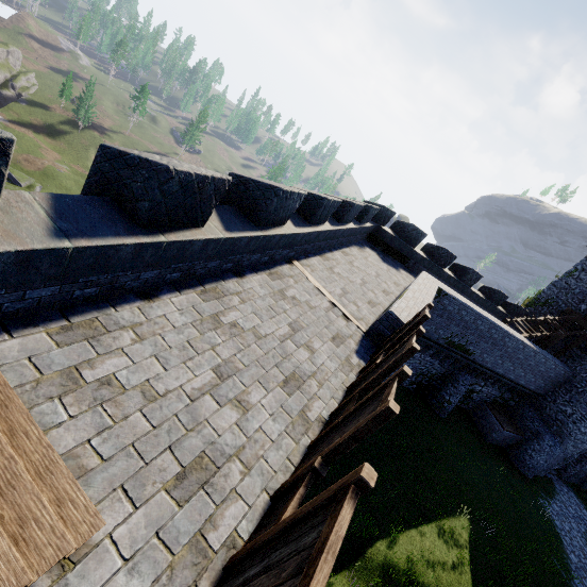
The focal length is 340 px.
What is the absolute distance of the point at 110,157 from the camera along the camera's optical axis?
4640 mm

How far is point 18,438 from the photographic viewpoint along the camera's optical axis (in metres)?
3.02

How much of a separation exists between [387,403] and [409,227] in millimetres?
16967

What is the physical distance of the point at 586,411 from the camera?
22873 millimetres

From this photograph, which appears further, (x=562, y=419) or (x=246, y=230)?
(x=562, y=419)

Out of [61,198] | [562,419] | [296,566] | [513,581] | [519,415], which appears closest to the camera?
[296,566]

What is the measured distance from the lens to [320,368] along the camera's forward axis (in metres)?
6.89

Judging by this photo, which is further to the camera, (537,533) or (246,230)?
(537,533)

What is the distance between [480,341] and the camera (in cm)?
1928

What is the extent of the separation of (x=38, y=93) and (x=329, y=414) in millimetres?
90093

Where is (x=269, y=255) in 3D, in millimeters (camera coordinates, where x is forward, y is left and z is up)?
(8463, 595, 941)

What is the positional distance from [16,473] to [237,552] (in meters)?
2.11

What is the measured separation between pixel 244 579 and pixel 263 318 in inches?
177

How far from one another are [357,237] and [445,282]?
866cm

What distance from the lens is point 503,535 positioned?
16.4 meters

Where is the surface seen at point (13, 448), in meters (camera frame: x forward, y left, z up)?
(2.94, 2.44, -1.35)

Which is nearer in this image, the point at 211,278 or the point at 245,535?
the point at 245,535

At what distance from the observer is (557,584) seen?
16.2 m

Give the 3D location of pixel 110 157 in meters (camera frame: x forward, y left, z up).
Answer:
(4.64, 2.50, 1.85)

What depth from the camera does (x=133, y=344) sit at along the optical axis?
4541 millimetres

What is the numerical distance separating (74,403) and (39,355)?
676 millimetres

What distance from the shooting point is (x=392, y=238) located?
18.6m

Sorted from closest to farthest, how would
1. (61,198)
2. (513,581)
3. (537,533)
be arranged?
(61,198)
(513,581)
(537,533)
